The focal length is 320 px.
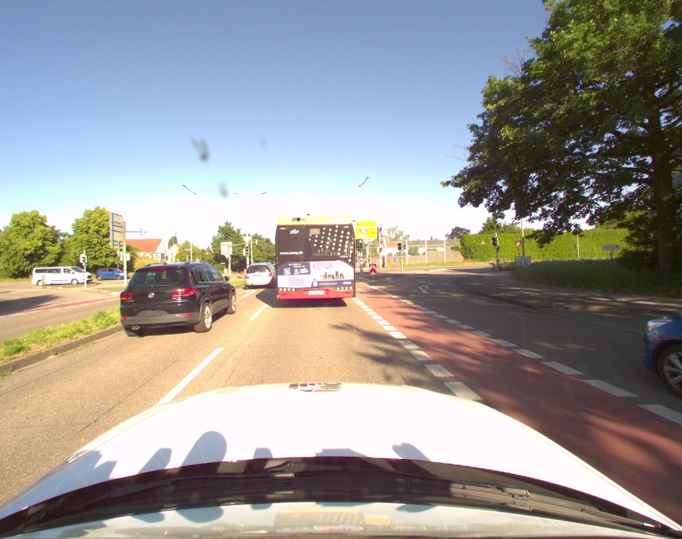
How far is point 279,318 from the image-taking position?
28.8ft

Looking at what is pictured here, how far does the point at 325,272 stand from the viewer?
33.5 ft

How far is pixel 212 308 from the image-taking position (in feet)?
25.6

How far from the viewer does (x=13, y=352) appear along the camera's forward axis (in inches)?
203

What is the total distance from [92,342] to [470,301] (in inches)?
452

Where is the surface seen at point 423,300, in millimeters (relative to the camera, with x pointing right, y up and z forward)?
(3027, -1143, 12511)

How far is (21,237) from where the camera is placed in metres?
48.8

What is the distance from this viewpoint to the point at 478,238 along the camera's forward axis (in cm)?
6764

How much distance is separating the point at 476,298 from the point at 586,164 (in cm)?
598

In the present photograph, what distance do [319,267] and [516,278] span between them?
15.4 metres

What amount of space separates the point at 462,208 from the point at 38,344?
16.2 m

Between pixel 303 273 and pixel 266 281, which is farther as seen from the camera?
pixel 266 281

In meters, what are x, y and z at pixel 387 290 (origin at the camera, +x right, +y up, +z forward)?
(2.26, -1.04, 16.75)

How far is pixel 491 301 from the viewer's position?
12.4 meters

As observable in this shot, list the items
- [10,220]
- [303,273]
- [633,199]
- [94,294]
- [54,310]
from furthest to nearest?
[10,220]
[94,294]
[633,199]
[54,310]
[303,273]

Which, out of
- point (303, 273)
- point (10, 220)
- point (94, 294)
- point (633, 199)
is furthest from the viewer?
point (10, 220)

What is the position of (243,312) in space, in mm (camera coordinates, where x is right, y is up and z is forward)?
(-3058, -1328, 9877)

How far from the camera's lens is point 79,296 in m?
20.3

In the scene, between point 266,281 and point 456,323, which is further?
point 266,281

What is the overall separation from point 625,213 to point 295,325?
59.9ft

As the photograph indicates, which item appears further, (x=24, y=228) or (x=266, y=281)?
(x=24, y=228)

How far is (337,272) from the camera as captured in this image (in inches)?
404

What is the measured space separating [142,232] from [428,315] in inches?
1437
